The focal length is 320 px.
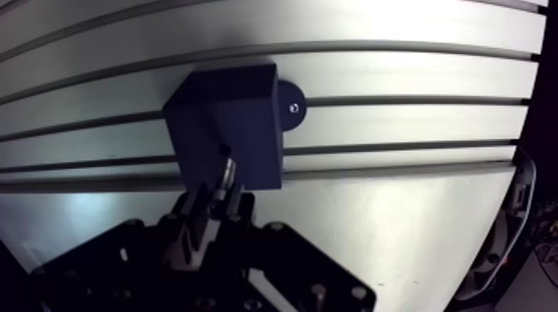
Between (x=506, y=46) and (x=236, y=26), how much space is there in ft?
0.81

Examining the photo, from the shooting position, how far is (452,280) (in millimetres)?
409

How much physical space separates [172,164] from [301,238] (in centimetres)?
22.7

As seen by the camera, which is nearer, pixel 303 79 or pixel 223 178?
pixel 223 178

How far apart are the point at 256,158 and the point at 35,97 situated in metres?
0.26

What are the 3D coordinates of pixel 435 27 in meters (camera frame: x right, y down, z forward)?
(0.133, -0.114, 0.223)

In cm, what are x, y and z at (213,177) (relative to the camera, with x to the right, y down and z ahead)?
(-4.6, 0.9, 23.2)

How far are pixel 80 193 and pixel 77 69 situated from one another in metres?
0.16

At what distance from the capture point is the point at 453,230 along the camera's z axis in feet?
1.13

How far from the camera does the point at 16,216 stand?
0.37m

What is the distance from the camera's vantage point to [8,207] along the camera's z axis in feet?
1.18

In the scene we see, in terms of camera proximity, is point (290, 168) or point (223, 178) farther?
point (290, 168)

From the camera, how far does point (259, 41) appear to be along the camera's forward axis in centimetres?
24.0

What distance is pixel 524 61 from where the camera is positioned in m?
0.23

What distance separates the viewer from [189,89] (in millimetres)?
225

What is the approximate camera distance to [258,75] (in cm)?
23.1

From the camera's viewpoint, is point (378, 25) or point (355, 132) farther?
point (355, 132)

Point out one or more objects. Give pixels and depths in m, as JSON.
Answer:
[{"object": "screw", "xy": [292, 108], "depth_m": 0.260}]
